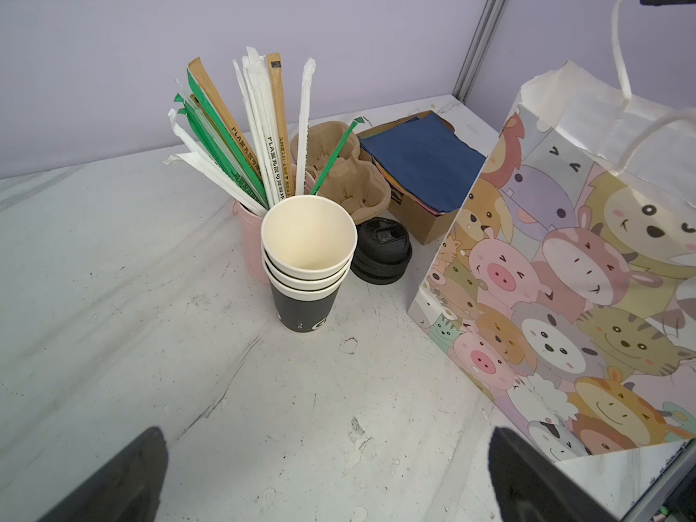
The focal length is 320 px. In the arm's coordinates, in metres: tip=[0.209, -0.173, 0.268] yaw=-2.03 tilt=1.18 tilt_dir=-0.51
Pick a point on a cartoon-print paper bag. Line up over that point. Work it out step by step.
Cartoon-print paper bag: at (564, 293)
Going straight down, the gripper lands at: (301, 520)
Error right in the picture ≈ 0.187 m
Error up in the picture ≈ 0.119 m
Picture right, in the arm's axes = (cos(yaw), sin(yaw)) = (cos(-2.03), sin(-2.03)) = (-0.443, -0.896)
Picture up, in the arm's axes = (-sin(yaw), cos(yaw)) = (0.896, -0.443)
Move = error right × picture right + error up × picture up = 0.187 × (-0.443, -0.896) + 0.119 × (0.896, -0.443) = (0.024, -0.220) m
Goal = tip + move = (0.209, -0.173) + (0.024, -0.220) = (0.233, -0.393) m
Length of the move = √(0.024² + (-0.220)²) = 0.221 m
Lined up before moving (within 0.02 m)? 0.221 ≥ 0.02, so no
